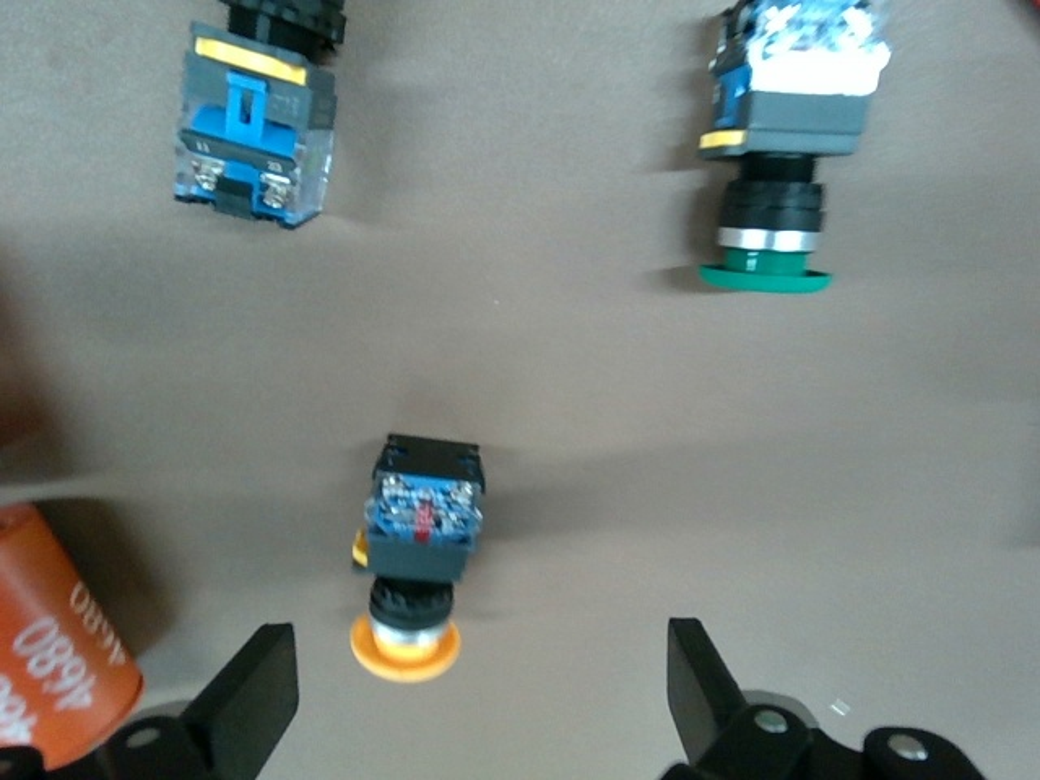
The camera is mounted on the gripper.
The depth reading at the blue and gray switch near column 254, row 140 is 6 inches.
